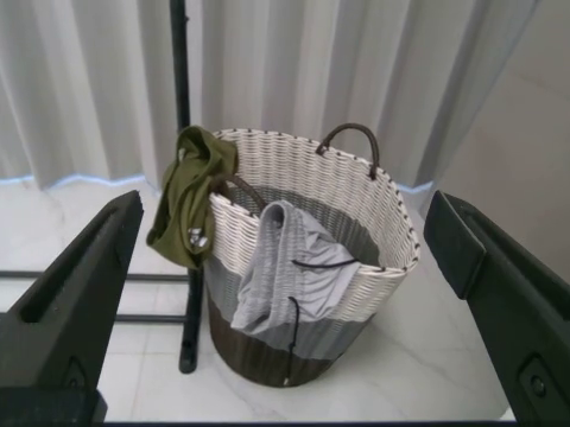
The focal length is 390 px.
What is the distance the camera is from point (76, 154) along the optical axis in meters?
1.380

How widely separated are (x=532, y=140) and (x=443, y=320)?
538 millimetres

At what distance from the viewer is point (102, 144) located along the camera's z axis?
4.371 feet

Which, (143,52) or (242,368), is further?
(143,52)

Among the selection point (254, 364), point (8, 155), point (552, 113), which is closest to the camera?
point (254, 364)

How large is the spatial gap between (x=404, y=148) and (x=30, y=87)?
1348 millimetres

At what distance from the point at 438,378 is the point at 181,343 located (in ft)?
2.068

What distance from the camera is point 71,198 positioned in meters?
1.295

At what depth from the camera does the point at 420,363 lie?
979mm

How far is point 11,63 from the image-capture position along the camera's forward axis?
1.134 m

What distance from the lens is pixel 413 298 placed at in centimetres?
114.7

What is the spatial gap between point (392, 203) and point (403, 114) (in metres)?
0.817

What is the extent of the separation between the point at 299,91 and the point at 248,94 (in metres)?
0.177

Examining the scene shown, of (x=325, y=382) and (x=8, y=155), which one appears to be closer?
(x=325, y=382)

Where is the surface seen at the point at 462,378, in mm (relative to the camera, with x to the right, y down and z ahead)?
(429, 403, 962)

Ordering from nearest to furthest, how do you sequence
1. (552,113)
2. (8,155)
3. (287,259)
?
(287,259), (552,113), (8,155)

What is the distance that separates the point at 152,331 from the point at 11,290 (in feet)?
1.358

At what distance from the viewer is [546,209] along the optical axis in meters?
1.003

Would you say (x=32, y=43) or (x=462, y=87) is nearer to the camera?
(x=32, y=43)

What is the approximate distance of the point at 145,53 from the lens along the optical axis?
1157 millimetres

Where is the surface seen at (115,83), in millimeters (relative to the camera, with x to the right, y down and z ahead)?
(-570, -438, 1244)

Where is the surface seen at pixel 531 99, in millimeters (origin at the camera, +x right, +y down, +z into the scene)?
(661, -309, 1077)

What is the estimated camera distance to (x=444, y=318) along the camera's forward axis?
1105 millimetres
